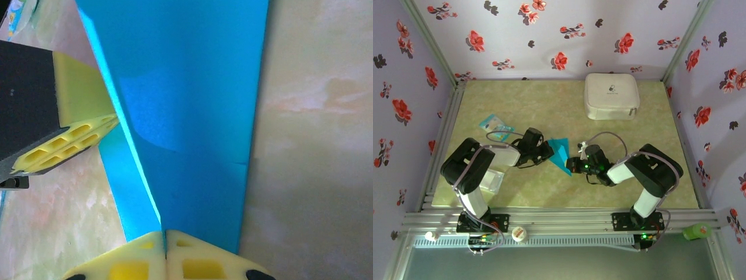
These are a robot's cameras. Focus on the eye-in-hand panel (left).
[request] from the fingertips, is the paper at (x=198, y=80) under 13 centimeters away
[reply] yes
